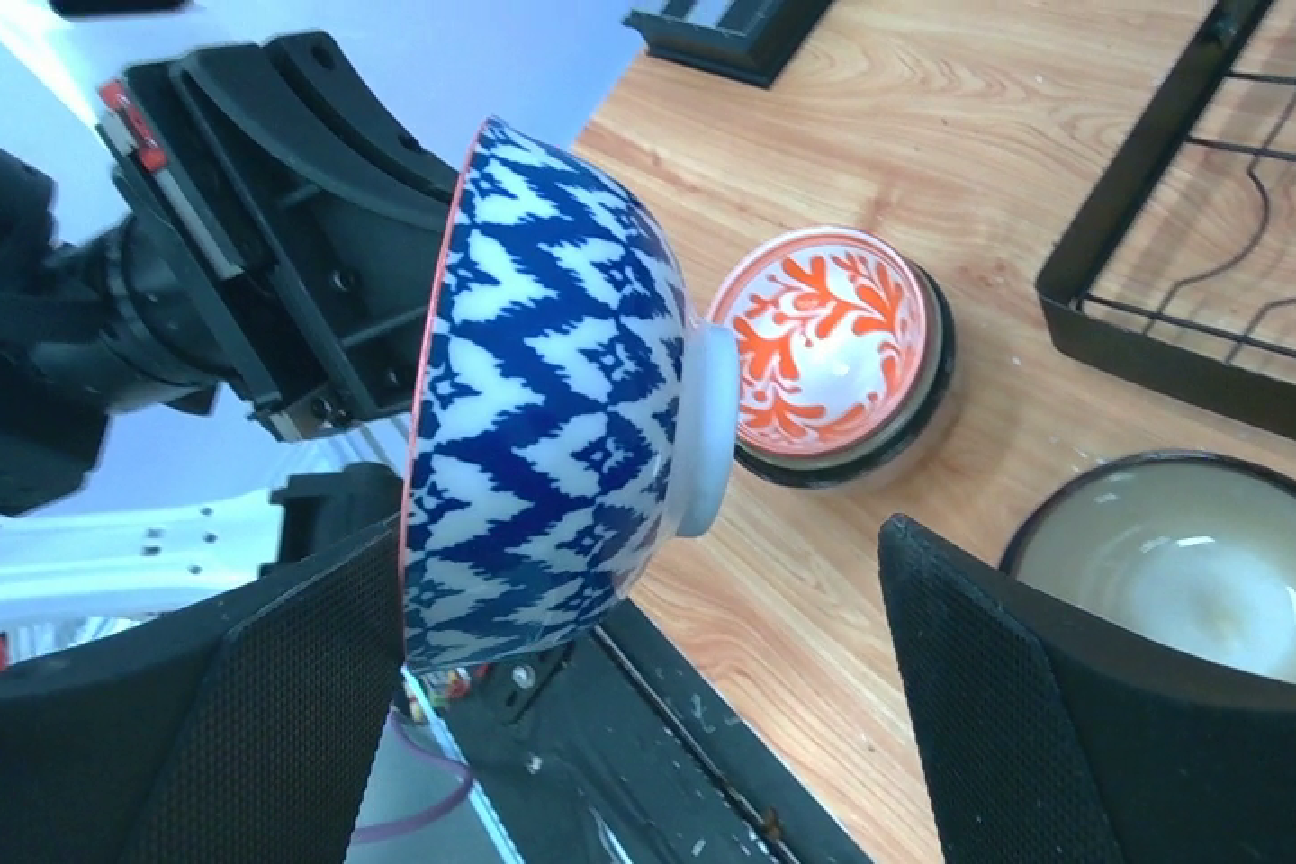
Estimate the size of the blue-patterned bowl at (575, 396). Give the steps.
True size ≈ 8.8 cm
Edge pixels: (548, 646), (604, 174)
Size in the image = √((604 − 548)² + (646 − 174)²) = 475 px
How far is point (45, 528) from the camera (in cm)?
40.7
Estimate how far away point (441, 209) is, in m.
0.200
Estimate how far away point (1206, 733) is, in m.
0.056
